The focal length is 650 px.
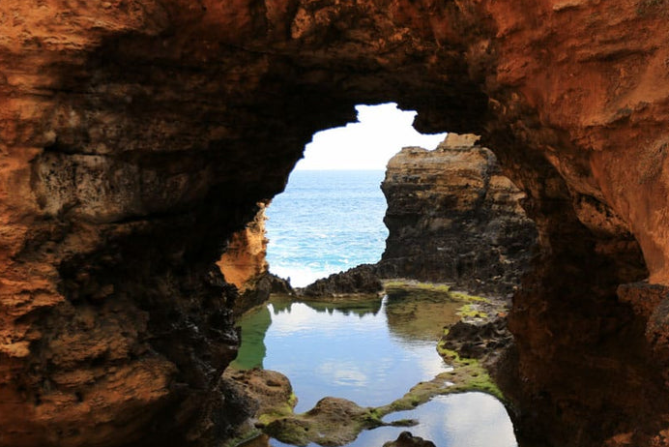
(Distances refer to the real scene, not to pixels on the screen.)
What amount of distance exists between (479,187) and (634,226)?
95.4 feet

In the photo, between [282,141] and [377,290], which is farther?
[377,290]

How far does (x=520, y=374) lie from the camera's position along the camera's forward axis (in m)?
12.2

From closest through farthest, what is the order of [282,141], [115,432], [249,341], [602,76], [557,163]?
[602,76] → [557,163] → [115,432] → [282,141] → [249,341]

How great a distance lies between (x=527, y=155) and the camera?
9.21 metres

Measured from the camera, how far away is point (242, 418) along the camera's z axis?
13.4 m

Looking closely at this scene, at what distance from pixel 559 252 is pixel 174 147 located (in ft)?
20.4

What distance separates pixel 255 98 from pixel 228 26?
142cm

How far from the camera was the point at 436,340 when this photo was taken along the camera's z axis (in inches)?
821

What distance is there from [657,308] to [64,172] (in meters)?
6.70

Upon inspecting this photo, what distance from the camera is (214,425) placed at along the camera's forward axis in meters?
12.3

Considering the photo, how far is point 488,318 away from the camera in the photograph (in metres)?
22.9

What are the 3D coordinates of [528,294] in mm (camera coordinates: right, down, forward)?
(3462, 1268, 11251)

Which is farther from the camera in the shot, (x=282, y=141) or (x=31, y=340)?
(x=282, y=141)

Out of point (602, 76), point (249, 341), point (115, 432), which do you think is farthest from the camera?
point (249, 341)

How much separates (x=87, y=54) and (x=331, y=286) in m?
22.8

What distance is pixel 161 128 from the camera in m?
8.93

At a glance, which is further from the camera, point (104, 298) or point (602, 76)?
point (104, 298)

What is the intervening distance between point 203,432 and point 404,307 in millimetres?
16267

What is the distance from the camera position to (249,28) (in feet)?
26.4

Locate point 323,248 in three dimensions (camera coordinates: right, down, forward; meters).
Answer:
(-1.15, 2.79, 72.78)

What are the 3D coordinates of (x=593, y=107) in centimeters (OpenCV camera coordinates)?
(239, -107, 583)

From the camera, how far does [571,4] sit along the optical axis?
5694mm
